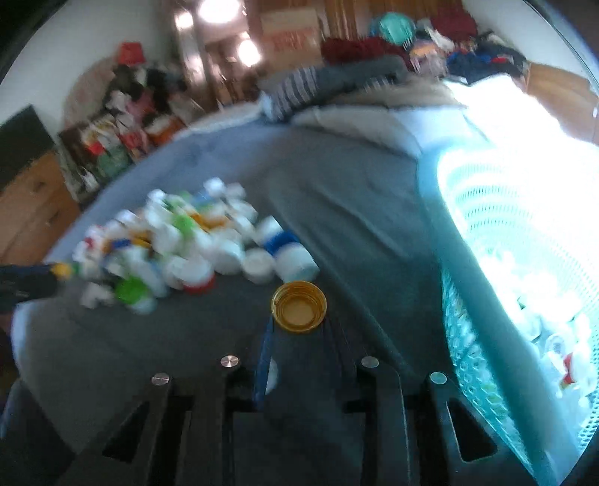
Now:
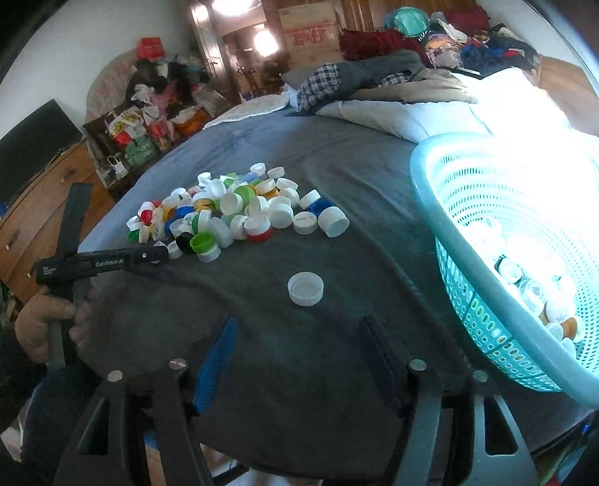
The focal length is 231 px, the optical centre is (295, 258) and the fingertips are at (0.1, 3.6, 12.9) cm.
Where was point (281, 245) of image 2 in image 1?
[225, 299]
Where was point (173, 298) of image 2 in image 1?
[97, 362]
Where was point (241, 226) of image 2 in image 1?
[174, 273]
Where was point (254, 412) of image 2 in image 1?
out of view
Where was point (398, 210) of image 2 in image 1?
[385, 244]
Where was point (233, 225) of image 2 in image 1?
[165, 270]
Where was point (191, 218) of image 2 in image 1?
[123, 256]
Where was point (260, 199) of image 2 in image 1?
[199, 236]
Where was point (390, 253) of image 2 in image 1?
[371, 310]
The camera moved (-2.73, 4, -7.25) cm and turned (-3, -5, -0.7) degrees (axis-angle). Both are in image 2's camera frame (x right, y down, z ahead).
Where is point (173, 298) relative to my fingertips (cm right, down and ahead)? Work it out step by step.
Same point in image 1: (97, 362)
Lens distortion: too large to triangulate
Depth ~ 23.1 cm
Right of the camera ~ -13.7 cm
Down from the camera ~ 4.5 cm
Offset = (right, down, depth) - fingertips = (-13.7, 4.5, 23.1) - (0.1, 3.6, 12.9) = (-13.8, 0.9, 10.2) cm
Between the fingers? no
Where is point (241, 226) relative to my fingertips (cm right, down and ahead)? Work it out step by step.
Same point in image 1: (174, 273)
Lens distortion: too large to triangulate
Depth ~ 26.5 cm
Right of the camera ~ -6.3 cm
Down from the camera ~ -3.8 cm
Offset = (right, down, depth) - fingertips = (-6.3, -3.8, 26.5) - (0.1, 3.6, 12.9) = (-6.4, -7.4, 13.6) cm
Between the fingers? no
